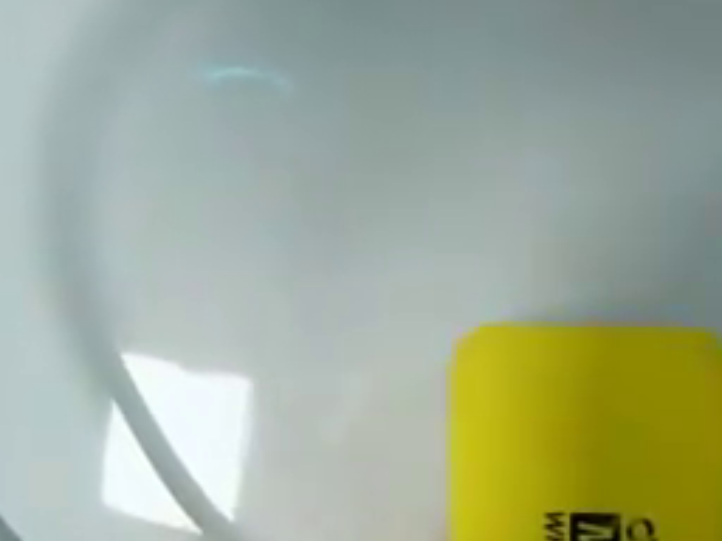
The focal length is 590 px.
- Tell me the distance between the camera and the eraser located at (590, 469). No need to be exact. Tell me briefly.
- About 0.08 m.
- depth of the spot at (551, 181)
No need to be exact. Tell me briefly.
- Somewhere near 0.13 m.
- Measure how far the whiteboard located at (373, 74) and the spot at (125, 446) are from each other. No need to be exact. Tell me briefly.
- Somewhere around 0.10 m.
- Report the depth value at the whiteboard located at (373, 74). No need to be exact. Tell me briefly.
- Roughly 0.14 m from the viewpoint.
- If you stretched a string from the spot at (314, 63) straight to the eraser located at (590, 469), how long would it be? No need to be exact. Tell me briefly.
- Estimated: 0.11 m.
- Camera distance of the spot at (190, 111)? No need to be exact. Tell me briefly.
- Somewhere near 0.14 m.
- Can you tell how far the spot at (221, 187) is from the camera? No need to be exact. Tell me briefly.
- Looks like 0.14 m.
